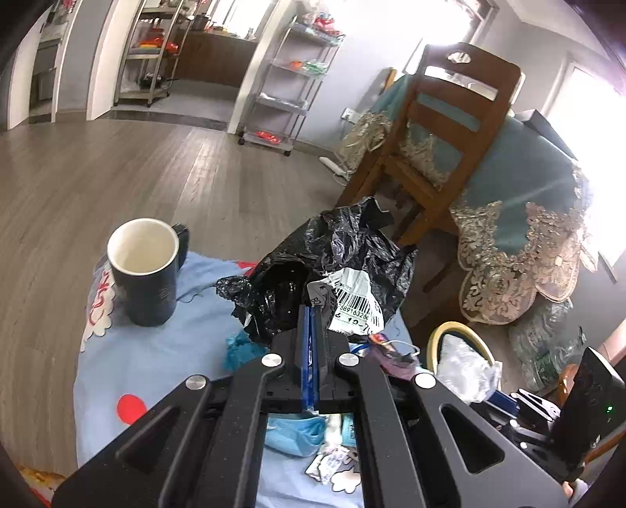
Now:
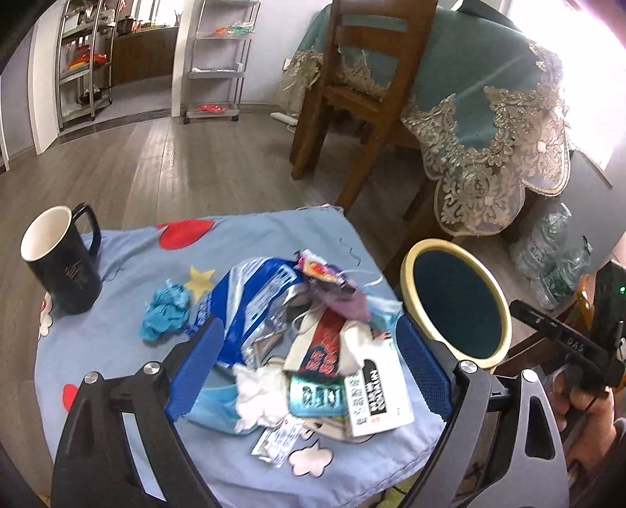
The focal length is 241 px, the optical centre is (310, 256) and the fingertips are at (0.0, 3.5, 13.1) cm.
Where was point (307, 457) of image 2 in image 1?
[344, 478]
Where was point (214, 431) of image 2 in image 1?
[280, 453]
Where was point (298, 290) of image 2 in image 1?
[365, 353]
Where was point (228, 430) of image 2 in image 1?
[297, 452]
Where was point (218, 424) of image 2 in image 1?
[291, 447]
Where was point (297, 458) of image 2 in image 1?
[337, 478]
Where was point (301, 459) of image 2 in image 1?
[340, 479]
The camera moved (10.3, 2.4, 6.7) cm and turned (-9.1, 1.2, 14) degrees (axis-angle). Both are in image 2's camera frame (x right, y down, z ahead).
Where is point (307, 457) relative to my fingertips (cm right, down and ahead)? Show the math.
In image 1: (344, 478)
Lens distortion: too large to triangulate
Estimated depth ≈ 17.7 cm
Right of the camera ≈ -0.3 cm
Down from the camera ≈ 20.0 cm
From the fingertips = (right, down, depth) - fingertips = (-0.3, 20.0, 17.7) - (0.0, 3.5, 13.1) = (-0.3, 16.5, 4.6) cm
Between the fingers? no
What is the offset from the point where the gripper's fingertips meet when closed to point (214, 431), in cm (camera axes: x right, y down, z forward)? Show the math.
In image 1: (280, 453)
Lens distortion: too large to triangulate
Estimated depth ≈ 17.4 cm
Right of the camera ≈ -9.2 cm
Down from the camera ≈ 17.0 cm
From the fingertips = (right, down, depth) - fingertips = (-9.2, 17.0, 17.4) - (0.0, 3.5, 13.1) = (-9.2, 13.5, 4.3) cm
Between the fingers? no
